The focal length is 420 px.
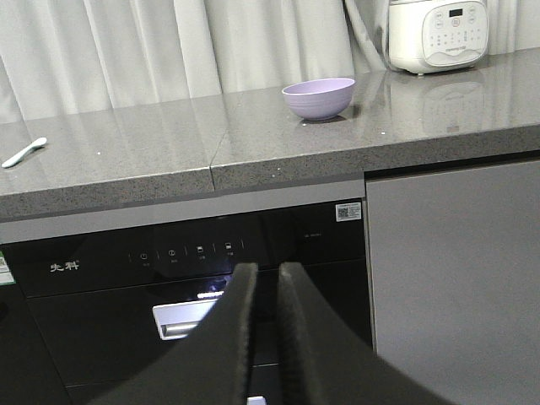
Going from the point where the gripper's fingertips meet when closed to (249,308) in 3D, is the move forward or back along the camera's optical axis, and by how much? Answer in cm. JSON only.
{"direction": "back", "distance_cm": 2.4}

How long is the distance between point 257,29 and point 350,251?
28.68 inches

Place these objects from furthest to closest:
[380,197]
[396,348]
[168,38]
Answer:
1. [168,38]
2. [396,348]
3. [380,197]

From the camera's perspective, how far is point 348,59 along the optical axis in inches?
45.84

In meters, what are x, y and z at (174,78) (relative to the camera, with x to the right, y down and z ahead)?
(-0.270, -0.316, 1.201)

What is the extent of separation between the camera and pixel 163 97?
3.992 ft

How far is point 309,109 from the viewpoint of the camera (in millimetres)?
733

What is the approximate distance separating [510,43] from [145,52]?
987 mm

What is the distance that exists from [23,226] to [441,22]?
91.5 centimetres

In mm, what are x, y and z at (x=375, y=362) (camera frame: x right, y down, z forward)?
(18, 30, 72)

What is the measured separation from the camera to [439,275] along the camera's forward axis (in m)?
0.698

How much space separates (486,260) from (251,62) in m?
0.798

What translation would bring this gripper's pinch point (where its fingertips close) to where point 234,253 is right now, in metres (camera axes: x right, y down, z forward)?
(-0.057, 0.077, 0.572)

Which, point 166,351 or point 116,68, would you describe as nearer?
point 166,351

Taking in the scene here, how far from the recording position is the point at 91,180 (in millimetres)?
640

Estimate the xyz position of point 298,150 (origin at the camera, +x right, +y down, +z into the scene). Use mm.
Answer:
(44, -58, 626)

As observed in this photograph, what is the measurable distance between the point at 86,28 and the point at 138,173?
2.408 ft

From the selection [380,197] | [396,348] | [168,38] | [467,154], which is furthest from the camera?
[168,38]

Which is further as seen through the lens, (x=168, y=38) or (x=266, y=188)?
(x=168, y=38)

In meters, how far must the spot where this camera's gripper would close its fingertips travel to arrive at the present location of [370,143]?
0.520

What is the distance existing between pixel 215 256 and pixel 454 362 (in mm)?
481

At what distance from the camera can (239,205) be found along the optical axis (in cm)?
65.4

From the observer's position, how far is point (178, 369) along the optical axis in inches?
2.72

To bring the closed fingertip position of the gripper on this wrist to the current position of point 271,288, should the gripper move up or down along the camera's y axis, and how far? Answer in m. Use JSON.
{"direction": "down", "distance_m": 0.140}

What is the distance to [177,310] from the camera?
0.738 meters

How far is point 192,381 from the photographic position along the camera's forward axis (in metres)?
0.063

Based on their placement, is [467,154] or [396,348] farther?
[396,348]
